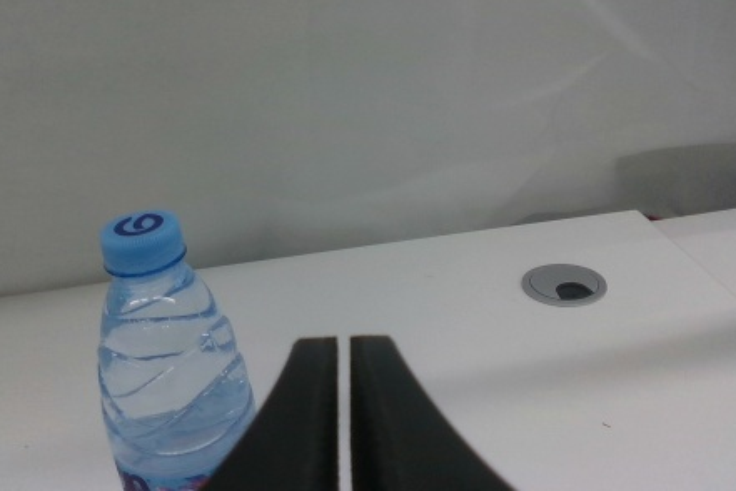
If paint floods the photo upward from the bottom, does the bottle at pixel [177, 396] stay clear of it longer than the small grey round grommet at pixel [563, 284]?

No

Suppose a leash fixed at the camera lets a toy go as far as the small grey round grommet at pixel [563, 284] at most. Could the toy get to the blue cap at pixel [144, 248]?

Yes

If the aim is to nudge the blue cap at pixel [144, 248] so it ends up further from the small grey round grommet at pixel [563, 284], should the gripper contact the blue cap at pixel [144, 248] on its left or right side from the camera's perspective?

Right

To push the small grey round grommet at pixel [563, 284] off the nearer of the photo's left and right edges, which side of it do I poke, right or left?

Left

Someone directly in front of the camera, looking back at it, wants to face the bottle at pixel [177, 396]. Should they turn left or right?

Right

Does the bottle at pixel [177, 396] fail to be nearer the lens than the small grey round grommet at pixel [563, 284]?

No

